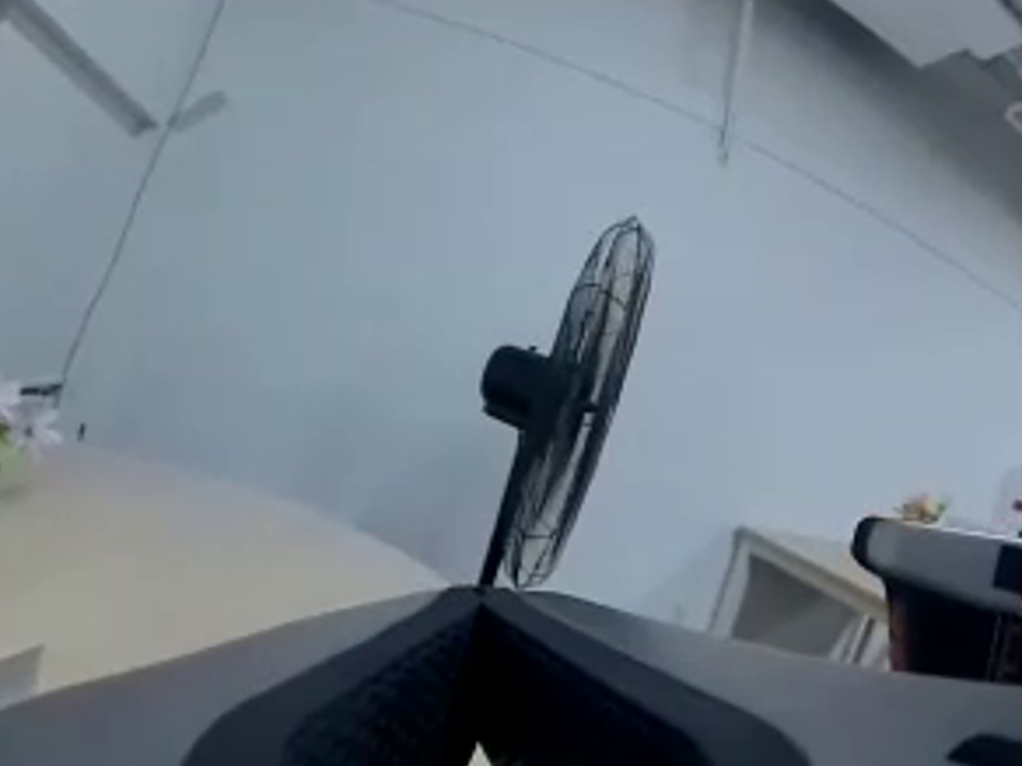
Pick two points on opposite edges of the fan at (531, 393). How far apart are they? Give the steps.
True size ≈ 27.2 cm
Edge pixels: (485, 378), (608, 419)
Size in the image = √((608 − 485)² + (419 − 378)²) = 130 px
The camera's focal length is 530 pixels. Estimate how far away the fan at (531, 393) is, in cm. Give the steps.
Depth = focal length × true size ÷ size in the image = 530 × 27.2 ÷ 130 = 110.9 cm
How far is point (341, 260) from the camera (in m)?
1.59
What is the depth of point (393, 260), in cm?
162.1
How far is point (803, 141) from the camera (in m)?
1.87
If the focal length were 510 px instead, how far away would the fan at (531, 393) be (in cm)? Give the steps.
Depth = focal length × true size ÷ size in the image = 510 × 27.2 ÷ 130 = 106.7 cm
